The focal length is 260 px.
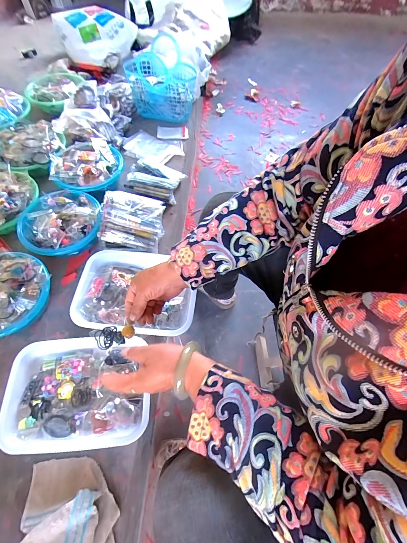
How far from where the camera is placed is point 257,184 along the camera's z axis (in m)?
0.404

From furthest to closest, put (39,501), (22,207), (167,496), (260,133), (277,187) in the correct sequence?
(260,133) > (22,207) > (39,501) > (277,187) > (167,496)

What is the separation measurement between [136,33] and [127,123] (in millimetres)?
707

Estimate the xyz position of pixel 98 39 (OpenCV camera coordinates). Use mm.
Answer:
(-529, -1171, 1387)

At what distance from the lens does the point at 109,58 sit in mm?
1350

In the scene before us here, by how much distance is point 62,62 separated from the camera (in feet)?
4.332

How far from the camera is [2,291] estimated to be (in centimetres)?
61.6

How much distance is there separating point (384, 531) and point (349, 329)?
137mm

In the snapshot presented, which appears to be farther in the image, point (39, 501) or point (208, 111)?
point (208, 111)

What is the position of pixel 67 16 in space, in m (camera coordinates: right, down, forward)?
(-0.725, -1.352, 1.466)

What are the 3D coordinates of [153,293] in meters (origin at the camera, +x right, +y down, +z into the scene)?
(-0.081, 0.038, 0.421)

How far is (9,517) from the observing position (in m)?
0.474

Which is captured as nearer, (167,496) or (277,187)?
(167,496)

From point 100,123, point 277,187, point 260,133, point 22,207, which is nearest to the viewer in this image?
point 277,187

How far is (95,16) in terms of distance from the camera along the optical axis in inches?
54.63

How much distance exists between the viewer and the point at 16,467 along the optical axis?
513 millimetres

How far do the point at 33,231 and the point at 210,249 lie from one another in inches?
23.13

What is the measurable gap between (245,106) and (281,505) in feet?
5.765

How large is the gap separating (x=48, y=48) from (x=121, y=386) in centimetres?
226.2

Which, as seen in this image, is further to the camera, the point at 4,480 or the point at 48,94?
the point at 48,94

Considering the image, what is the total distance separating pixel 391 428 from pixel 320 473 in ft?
0.318

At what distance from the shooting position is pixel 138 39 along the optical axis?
55.91 inches

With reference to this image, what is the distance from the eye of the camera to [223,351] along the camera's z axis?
2.652ft
